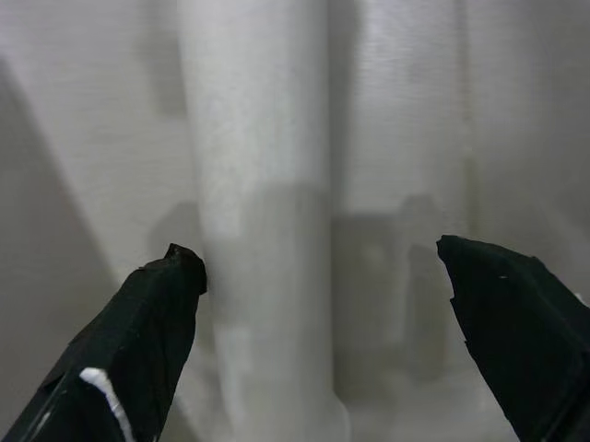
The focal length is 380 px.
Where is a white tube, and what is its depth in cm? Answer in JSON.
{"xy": [254, 54], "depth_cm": 7.7}
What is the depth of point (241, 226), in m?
0.088
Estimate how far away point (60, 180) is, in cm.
12.1
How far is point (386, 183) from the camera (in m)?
0.120
